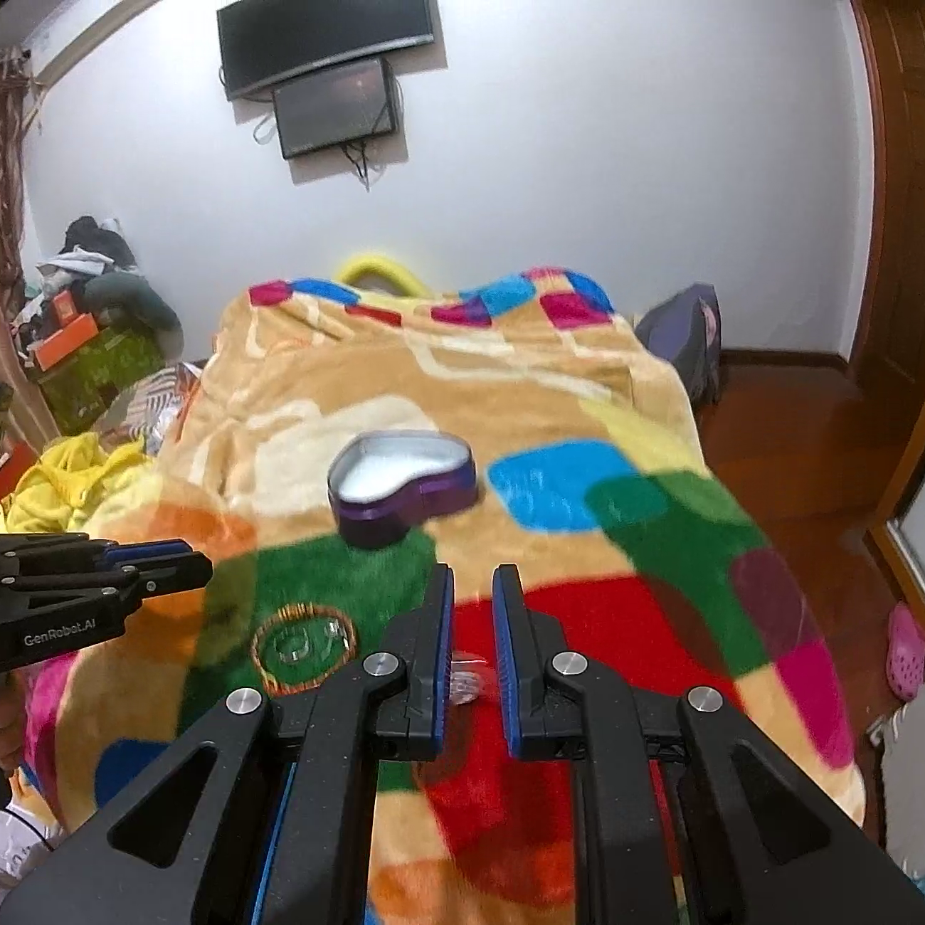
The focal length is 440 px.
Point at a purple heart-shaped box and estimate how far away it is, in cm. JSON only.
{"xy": [390, 496], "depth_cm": 26.0}
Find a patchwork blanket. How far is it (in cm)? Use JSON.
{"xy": [603, 499], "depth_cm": 28.5}
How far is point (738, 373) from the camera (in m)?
1.534
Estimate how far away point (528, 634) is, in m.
0.086
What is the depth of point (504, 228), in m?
1.330
